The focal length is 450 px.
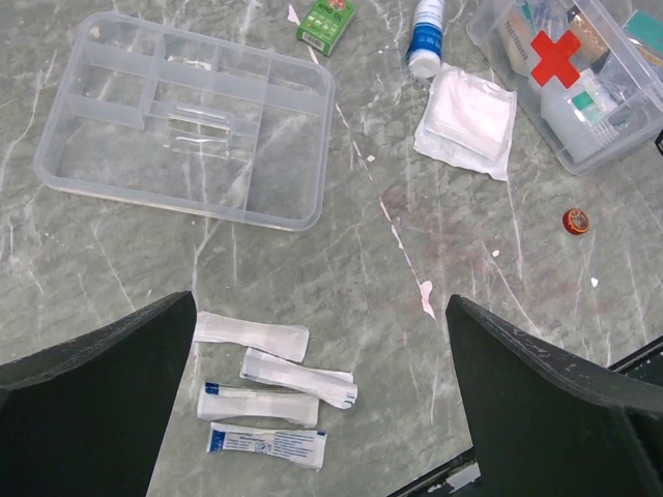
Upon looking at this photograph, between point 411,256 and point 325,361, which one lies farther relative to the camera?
point 411,256

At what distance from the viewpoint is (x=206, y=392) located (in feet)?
1.010

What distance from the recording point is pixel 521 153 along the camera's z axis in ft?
1.470

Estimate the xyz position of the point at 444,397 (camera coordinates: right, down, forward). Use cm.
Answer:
(9.1, 11.9, 35.5)

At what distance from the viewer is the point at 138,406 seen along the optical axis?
109 millimetres

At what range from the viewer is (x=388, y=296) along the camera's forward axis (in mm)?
369

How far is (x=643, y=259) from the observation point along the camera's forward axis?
44.4cm

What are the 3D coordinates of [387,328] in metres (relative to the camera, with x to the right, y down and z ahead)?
(0.046, 0.065, 0.360)

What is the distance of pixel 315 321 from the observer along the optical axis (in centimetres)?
34.9

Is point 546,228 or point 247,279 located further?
point 546,228

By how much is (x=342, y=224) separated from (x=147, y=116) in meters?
0.182

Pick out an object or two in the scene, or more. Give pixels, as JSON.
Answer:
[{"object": "clear divided tray", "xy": [183, 118]}]

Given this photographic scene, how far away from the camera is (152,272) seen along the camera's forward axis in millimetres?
331

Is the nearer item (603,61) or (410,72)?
(603,61)

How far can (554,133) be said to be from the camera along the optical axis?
0.452m

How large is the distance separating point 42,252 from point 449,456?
1.103 ft

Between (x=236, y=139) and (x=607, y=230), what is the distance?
37.2cm

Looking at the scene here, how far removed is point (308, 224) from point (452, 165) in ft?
0.505
